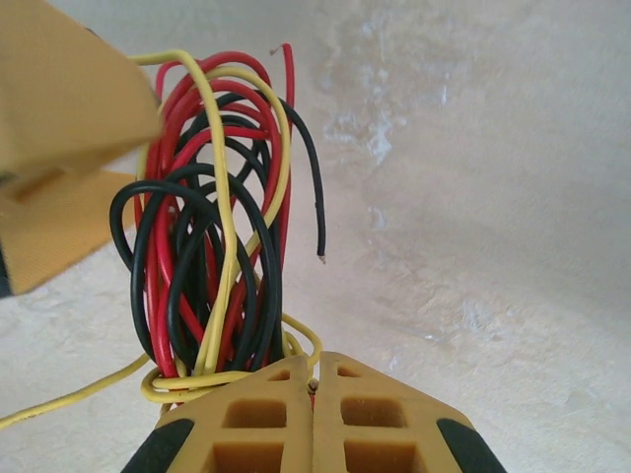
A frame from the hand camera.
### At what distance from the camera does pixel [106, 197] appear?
16.2 cm

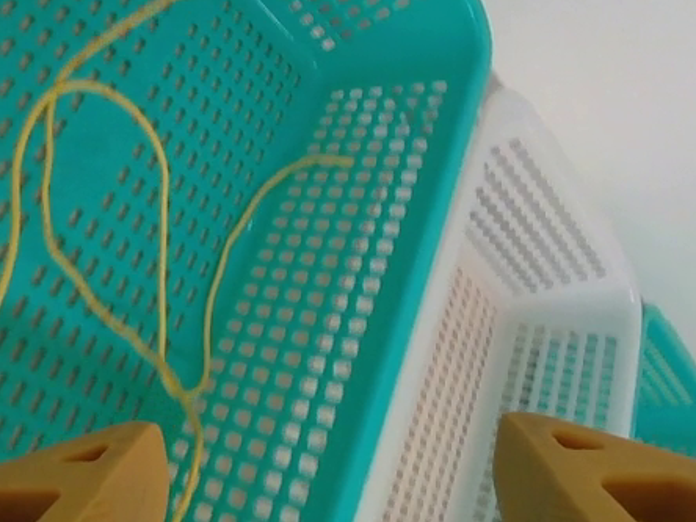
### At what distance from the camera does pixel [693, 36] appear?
38.6 cm

